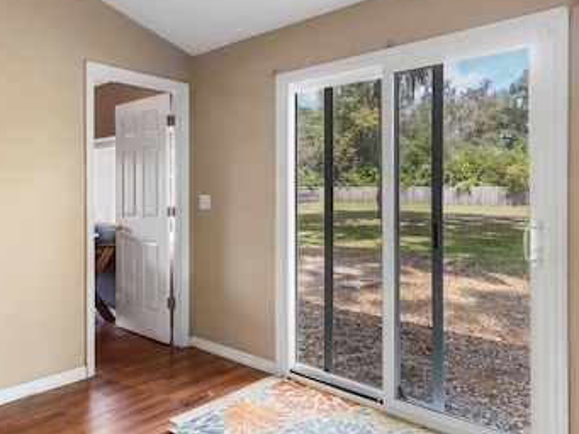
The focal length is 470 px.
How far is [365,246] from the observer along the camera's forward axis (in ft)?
9.90

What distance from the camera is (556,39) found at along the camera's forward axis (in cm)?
225

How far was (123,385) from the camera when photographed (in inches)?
118

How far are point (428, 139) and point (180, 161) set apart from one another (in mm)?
1938

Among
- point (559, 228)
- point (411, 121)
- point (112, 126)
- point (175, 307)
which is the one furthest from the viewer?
point (112, 126)

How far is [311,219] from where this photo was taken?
324cm

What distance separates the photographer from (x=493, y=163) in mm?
2515

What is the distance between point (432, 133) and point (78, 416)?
2.53 m

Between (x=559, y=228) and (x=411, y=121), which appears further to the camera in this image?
(x=411, y=121)

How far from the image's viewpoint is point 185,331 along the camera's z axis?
3801 millimetres

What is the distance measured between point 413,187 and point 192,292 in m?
2.01

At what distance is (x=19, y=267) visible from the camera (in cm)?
271

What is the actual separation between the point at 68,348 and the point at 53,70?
185 cm

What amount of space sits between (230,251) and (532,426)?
6.84 ft

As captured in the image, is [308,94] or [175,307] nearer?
[308,94]

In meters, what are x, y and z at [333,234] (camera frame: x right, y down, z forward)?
(0.27, 0.11, 3.17)

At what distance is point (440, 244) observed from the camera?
2670mm

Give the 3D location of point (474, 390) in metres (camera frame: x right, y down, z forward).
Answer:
(0.95, 0.91, 2.67)

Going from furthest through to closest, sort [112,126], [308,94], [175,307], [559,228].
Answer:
[112,126], [175,307], [308,94], [559,228]

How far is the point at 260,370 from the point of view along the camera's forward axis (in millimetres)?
3379

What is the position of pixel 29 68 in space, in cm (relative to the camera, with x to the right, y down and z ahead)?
(-163, -93, 270)

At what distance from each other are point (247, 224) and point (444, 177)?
1421 millimetres

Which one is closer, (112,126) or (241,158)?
(241,158)
